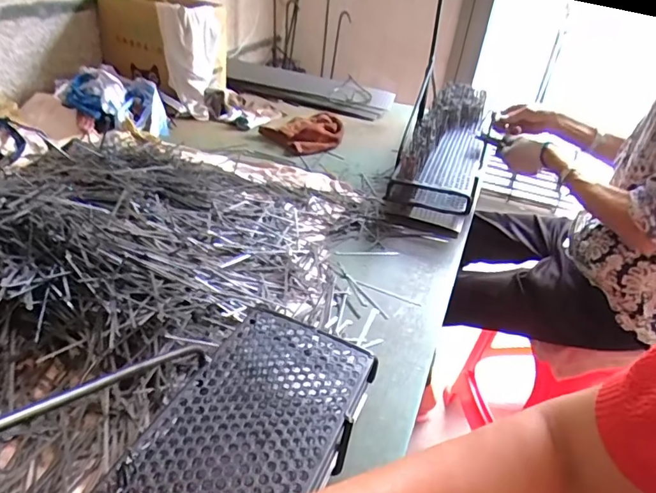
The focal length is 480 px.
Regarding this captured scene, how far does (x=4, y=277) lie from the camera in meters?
0.535

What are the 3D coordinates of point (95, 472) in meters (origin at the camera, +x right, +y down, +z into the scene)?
(-0.216, 0.210, 0.451)

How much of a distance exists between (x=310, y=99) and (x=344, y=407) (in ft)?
3.919

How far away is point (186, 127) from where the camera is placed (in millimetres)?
1219

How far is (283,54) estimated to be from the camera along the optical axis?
2306 millimetres

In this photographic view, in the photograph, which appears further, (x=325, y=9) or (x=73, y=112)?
(x=325, y=9)

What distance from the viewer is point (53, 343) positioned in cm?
55.2

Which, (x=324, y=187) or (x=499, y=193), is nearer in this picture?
(x=324, y=187)

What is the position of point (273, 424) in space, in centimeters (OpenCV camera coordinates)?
(-4.7, 15.3, 41.7)

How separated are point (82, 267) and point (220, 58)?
0.955 metres

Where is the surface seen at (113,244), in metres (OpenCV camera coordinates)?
(-0.283, -0.003, 0.640)

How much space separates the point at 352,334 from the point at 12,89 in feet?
3.477

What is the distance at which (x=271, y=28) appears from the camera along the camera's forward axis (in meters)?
2.259

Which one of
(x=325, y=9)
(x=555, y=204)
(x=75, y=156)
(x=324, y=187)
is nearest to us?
(x=75, y=156)

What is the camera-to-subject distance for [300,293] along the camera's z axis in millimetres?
708

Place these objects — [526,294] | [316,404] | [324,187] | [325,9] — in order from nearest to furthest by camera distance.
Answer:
1. [316,404]
2. [526,294]
3. [324,187]
4. [325,9]

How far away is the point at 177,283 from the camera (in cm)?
62.9

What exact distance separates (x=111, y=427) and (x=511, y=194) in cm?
241.9

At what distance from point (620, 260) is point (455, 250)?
27.2cm

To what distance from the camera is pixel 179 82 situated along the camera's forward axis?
4.140ft

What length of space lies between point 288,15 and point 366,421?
207.4cm

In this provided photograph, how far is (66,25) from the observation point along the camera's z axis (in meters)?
1.225

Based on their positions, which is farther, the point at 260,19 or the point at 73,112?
the point at 260,19
